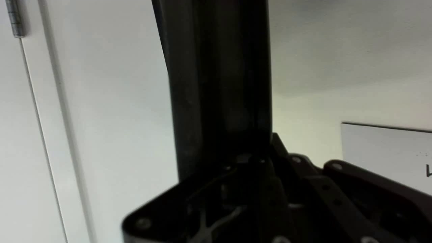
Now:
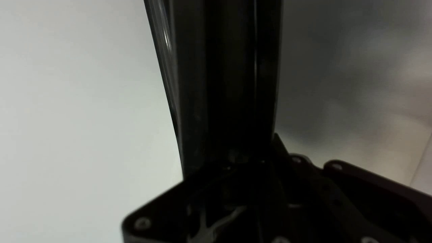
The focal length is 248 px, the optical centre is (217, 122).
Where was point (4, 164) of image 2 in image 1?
hidden
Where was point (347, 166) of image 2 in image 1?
on the gripper
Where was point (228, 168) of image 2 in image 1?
on the gripper
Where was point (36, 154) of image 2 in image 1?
hidden
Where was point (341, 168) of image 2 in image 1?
on the gripper
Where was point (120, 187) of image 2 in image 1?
hidden
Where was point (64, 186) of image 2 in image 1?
hidden
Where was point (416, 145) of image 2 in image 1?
out of view
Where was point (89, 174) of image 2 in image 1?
hidden
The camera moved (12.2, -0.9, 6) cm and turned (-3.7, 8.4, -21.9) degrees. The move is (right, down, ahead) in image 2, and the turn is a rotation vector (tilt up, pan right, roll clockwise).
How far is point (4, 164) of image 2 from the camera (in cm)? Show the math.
In image 1: hidden, so can't triangulate
Estimated depth ≈ 51.0 cm
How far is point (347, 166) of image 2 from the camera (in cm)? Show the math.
In image 1: it moves with the camera, so can't triangulate
Estimated depth ≈ 11.9 cm
